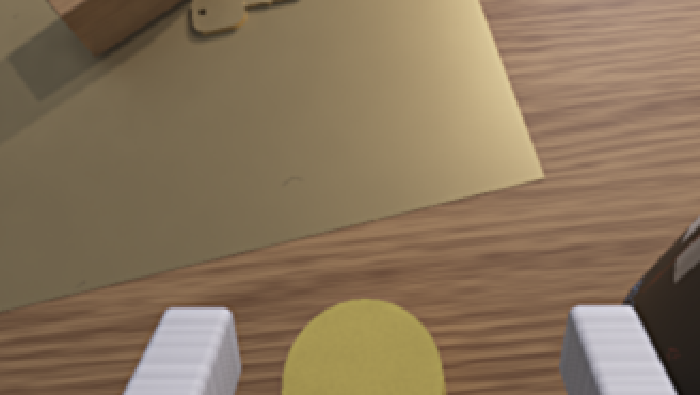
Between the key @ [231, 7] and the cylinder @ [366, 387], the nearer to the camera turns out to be the cylinder.
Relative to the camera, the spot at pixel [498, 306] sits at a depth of 22.7 cm.
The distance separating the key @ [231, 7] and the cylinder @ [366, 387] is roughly 21.9 cm.
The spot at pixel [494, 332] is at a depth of 22.4 cm.
